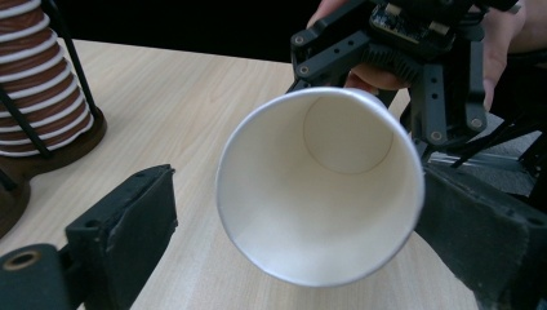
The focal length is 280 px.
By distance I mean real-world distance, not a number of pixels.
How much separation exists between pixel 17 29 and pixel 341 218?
0.849 feet

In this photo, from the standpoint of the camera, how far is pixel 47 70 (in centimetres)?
22.8

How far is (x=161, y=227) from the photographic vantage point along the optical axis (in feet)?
0.279

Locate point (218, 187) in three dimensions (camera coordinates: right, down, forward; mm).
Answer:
(-22, 13, 111)

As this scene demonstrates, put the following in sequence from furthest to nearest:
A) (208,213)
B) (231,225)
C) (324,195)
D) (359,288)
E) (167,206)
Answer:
(208,213)
(359,288)
(324,195)
(231,225)
(167,206)

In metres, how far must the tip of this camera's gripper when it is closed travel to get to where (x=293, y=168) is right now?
0.044

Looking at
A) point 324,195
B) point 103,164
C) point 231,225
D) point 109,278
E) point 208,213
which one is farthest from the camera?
point 103,164

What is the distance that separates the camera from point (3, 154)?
0.807 feet

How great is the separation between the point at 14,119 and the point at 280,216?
0.765ft

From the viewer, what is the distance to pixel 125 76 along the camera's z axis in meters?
0.385

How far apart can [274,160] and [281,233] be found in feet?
0.119

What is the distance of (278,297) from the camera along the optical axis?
0.187 m

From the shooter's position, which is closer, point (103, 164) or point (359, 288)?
point (359, 288)

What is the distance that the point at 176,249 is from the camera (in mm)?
208

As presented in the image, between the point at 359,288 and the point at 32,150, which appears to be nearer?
the point at 359,288

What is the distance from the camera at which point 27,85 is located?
21.9 cm

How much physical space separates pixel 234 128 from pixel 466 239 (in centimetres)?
26.6

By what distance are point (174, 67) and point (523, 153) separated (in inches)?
58.74

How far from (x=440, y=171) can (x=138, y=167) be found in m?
0.255

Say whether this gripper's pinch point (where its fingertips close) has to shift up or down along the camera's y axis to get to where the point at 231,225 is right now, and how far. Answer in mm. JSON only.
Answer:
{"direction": "down", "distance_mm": 21}

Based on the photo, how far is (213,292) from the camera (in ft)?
0.614

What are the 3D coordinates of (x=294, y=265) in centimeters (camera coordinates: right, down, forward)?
(0.9, 4.5, 11.4)

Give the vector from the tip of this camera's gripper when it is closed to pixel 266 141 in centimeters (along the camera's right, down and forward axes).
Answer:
(-1.3, -1.4, 1.6)

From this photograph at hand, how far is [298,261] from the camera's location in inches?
4.55

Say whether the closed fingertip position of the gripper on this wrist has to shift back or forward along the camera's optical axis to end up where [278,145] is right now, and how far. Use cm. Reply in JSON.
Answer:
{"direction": "forward", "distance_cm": 2.9}

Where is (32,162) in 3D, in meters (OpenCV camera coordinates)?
(-0.216, 0.006, 0.249)

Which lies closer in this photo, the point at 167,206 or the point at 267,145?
the point at 167,206
